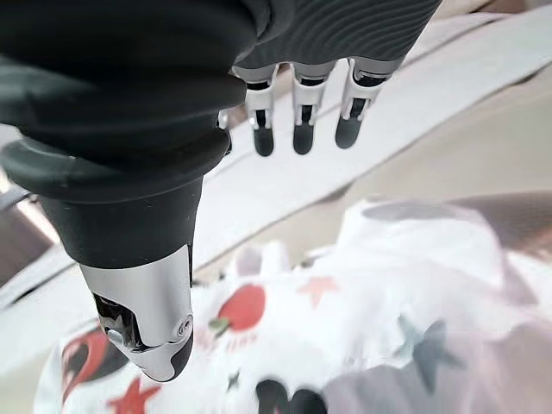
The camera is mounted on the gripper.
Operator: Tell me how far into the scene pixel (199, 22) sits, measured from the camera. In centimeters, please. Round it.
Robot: around 5 cm
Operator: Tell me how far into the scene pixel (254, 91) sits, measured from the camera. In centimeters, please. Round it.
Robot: around 14 cm
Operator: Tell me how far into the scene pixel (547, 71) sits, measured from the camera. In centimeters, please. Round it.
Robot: around 29 cm
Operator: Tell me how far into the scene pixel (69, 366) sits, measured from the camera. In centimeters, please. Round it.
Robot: around 26 cm
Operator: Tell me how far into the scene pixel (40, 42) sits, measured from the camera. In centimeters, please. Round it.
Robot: around 4 cm
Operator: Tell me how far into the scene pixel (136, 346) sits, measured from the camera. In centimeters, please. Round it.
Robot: around 8 cm
